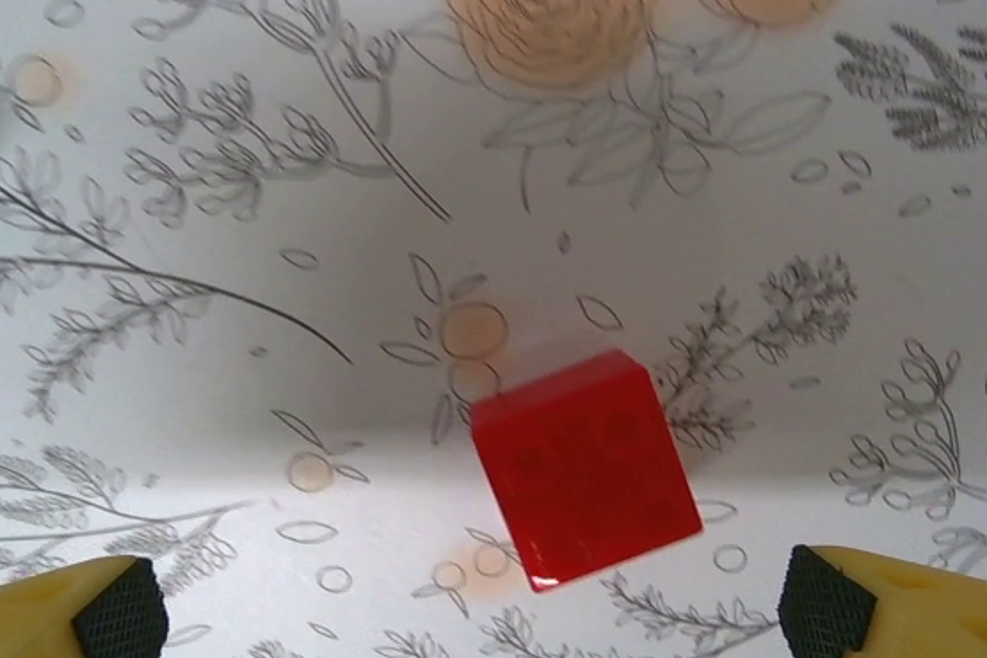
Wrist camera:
What is the depth gap between the gripper fingertips and the single red lego at <584, 466>, along the approach direction only?
2.5 centimetres
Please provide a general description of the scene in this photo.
A red block rests on a pale surface decorated with line drawings of leaves, branches and flowers, some with soft orange accents. Two yellow gripper fingers with black textured pads are visible at the lower left and lower right corners. A band of brighter light crosses the lower part of the surface.
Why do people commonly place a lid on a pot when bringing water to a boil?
A lid traps heat and steam, so the water boils sooner.
If the jaws kept going straight ahead, would they pass within 4 centimetres of the single red lego at <584, 466>?
yep
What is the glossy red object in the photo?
A block, roughly cube-shaped.
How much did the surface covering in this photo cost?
The price of the surface covering cannot be determined from the photo.
